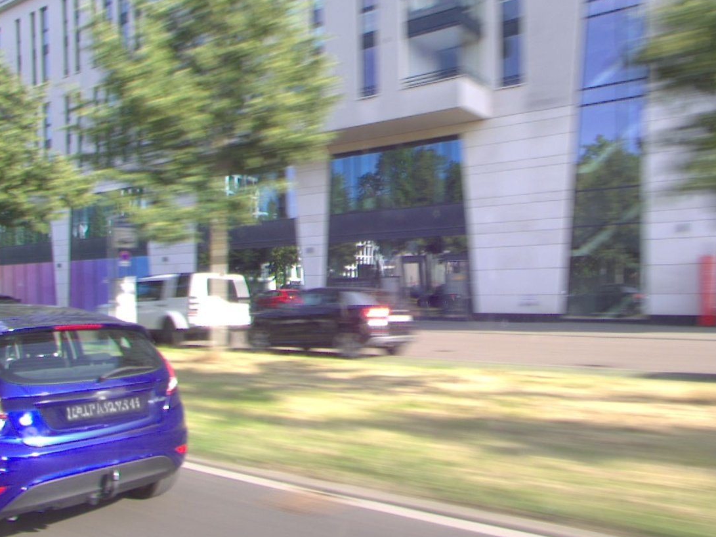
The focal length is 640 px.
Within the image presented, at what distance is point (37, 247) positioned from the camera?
44.8 meters

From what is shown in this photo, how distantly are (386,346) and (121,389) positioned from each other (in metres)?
10.1

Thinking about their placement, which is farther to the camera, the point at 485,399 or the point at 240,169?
the point at 240,169

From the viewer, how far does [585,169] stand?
21763 millimetres

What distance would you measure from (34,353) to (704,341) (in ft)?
51.0

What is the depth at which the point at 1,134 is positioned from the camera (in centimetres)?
1816

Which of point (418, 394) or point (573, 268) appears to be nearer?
point (418, 394)

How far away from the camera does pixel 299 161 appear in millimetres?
13387

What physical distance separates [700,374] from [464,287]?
564 inches

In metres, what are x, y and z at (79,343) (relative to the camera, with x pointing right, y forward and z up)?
(-1.71, 4.22, -0.45)

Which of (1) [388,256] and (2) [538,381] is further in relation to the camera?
(1) [388,256]

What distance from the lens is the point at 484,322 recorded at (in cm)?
2364

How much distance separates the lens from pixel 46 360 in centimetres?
426

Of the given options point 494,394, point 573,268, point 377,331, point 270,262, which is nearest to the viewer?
point 494,394

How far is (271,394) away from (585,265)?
60.3ft

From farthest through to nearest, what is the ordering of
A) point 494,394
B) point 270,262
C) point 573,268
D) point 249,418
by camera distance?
1. point 270,262
2. point 573,268
3. point 494,394
4. point 249,418

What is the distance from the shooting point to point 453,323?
23355mm

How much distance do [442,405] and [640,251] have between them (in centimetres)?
1823

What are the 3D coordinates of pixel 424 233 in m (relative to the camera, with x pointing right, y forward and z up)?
(2.71, 25.63, 1.34)

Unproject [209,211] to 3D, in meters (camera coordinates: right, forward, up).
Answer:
(-2.96, 13.59, 1.09)

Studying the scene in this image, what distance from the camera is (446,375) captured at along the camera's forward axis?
394 inches

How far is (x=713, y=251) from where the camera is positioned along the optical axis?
735 inches

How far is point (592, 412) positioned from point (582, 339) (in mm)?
10497
